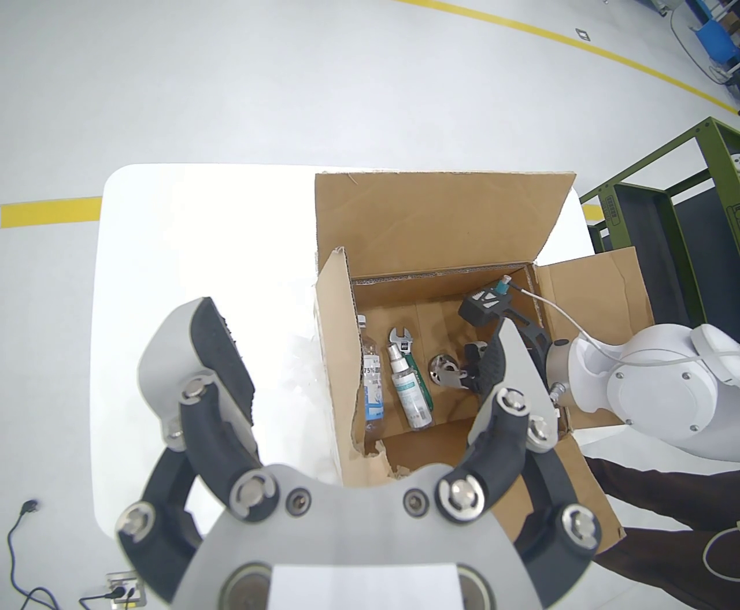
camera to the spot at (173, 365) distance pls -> The z-distance from the camera to the spot at (173, 365) is 0.081 metres.
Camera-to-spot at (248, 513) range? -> The spot at (248, 513) sits 0.056 metres from the camera.
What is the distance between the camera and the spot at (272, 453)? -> The range from the camera to the spot at (272, 453) is 0.417 metres.
